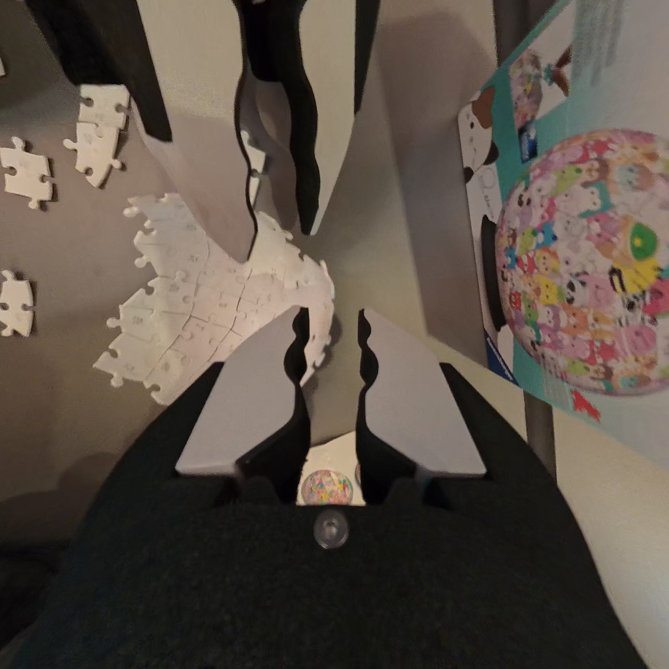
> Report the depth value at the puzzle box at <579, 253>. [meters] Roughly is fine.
0.13
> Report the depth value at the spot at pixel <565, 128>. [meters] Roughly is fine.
0.12
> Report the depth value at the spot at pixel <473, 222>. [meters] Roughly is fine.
0.21
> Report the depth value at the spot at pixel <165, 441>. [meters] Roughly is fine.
0.07
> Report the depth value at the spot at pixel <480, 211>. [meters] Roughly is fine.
0.19
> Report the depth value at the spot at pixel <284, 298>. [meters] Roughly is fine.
0.20
